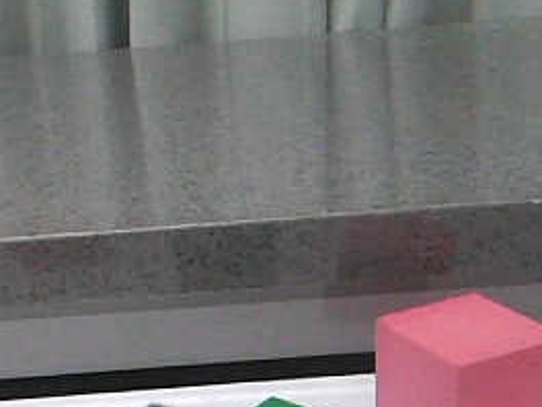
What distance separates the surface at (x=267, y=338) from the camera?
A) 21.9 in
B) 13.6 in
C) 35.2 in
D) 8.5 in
A
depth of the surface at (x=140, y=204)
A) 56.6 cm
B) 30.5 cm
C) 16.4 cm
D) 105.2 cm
A
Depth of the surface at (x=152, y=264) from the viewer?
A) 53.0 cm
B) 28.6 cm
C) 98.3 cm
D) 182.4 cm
A
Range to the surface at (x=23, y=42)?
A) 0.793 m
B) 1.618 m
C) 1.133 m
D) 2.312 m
C
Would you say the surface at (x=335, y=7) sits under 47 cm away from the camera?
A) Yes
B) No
B
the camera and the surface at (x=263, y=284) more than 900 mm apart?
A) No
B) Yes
A
